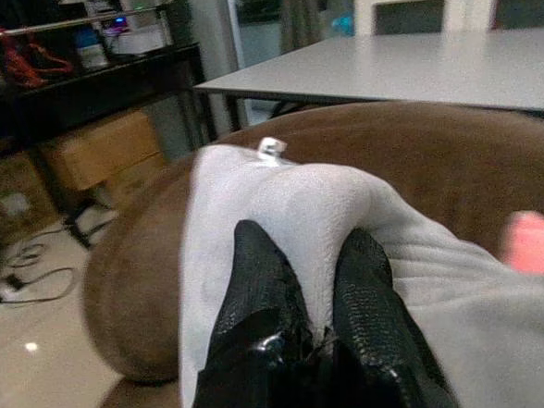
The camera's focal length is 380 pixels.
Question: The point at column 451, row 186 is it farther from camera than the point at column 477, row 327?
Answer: Yep

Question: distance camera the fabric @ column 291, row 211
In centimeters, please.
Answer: Approximately 7.6 centimeters

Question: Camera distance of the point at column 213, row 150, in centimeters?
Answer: Approximately 18.4 centimeters

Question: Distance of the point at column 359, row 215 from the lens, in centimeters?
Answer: Approximately 8.1 centimeters

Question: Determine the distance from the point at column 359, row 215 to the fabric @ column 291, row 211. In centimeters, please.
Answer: Approximately 1.5 centimeters

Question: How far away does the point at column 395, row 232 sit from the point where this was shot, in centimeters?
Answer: Approximately 11.2 centimeters

